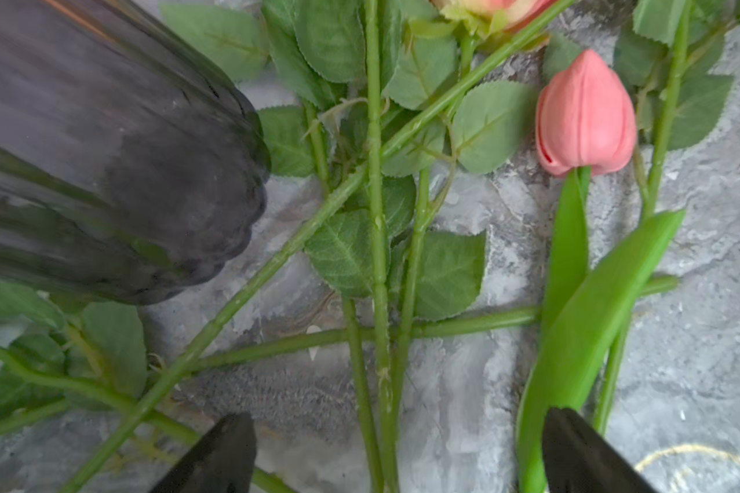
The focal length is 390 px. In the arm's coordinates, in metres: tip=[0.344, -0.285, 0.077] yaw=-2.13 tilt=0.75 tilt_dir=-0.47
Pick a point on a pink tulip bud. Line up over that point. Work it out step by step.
Pink tulip bud: pixel (585, 116)
Going straight down, the gripper lands at: (411, 383)
Offset right in the image ≈ 0.066 m
Offset up in the image ≈ 0.089 m
Image right, in the arm's axes = (cos(yaw), sin(yaw)) = (cos(-2.13), sin(-2.13)) = (-0.531, -0.848)
Image up, in the arm's axes = (-sin(yaw), cos(yaw)) = (0.848, -0.531)
Move = offset right × image right + offset up × image up = 0.066 × (-0.531, -0.848) + 0.089 × (0.848, -0.531) = (0.040, -0.103) m
Goal = tip + move = (0.344, -0.285) + (0.040, -0.103) = (0.384, -0.388) m
Distance to move = √(0.040² + (-0.103)²) = 0.110 m
Lined up to begin with (within 0.02 m)? 0.110 ≥ 0.02, so no
